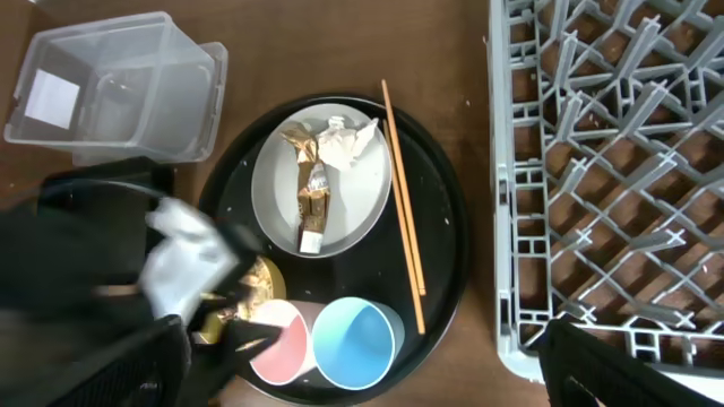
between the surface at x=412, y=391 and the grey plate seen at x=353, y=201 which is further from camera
The grey plate seen at x=353, y=201, it's more distant.
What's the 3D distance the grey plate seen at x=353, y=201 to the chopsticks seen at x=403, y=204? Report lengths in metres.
~0.064 m
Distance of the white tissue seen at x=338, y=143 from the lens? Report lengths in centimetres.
The white tissue seen at x=338, y=143 sits about 41.4 cm away.
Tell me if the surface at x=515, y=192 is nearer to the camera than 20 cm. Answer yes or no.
no
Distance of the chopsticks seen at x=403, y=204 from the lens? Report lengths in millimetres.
Roughly 404 mm from the viewpoint.
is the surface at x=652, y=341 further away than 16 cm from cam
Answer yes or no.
yes
